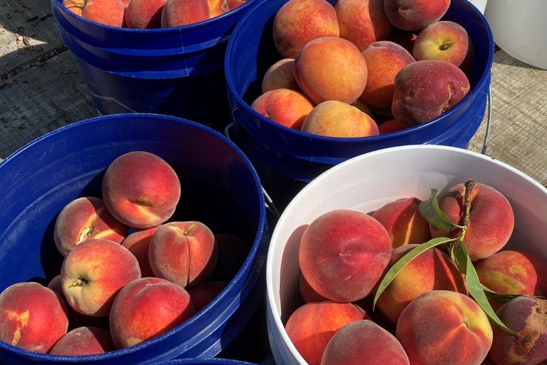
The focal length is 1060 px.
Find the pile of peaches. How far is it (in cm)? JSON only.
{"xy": [429, 312], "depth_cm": 89.8}
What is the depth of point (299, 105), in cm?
109.1
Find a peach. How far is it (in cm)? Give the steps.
Pixel: (344, 254)
Edges: (315, 290), (372, 218)
Apparent size = √((372 − 315)² + (290 − 218)²) = 92 px
Physical size ≈ 8.2 cm
Distance = focal length × physical size / apparent size = 1060 × 8.2 / 92 = 94.5 cm
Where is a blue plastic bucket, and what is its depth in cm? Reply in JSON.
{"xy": [31, 254], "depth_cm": 108.7}
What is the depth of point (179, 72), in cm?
116.6
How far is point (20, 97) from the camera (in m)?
1.50
